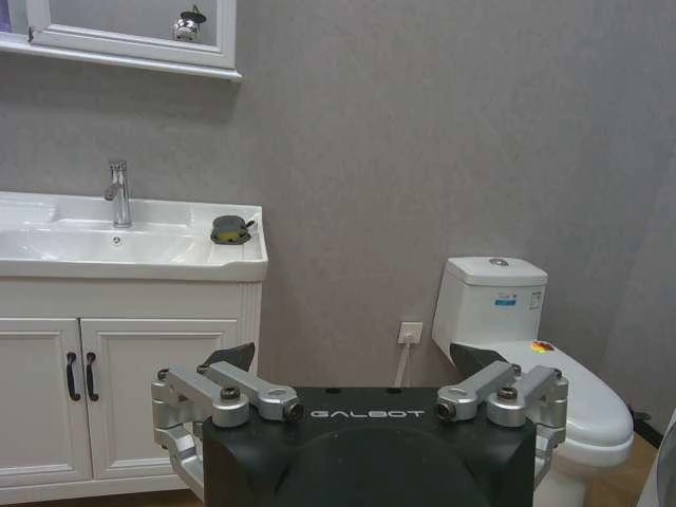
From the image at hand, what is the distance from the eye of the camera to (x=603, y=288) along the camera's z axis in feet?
5.63

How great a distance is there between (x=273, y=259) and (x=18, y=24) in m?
0.91

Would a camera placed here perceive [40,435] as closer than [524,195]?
Yes

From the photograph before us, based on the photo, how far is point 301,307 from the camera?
4.889 feet

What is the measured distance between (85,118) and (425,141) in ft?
3.39

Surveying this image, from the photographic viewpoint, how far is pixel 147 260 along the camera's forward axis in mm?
1177

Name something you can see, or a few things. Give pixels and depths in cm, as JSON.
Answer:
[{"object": "towel", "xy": [232, 228], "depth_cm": 113.6}]

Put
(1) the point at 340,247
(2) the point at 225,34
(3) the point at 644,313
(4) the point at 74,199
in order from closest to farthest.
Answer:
(2) the point at 225,34 → (4) the point at 74,199 → (1) the point at 340,247 → (3) the point at 644,313

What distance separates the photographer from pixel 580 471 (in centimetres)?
108.0

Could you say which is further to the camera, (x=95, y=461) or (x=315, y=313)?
(x=315, y=313)

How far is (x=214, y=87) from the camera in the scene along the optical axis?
1204 mm

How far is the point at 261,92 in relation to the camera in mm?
1235

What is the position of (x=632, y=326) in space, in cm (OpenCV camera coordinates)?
(131.7, 30.9, 181.1)

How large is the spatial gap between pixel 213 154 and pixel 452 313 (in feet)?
3.15

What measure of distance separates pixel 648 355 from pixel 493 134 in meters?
1.33

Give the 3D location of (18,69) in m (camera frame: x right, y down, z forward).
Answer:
(-0.844, -0.503, 1.097)

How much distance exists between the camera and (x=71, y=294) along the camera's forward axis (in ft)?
2.80

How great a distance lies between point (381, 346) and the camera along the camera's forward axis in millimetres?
1608
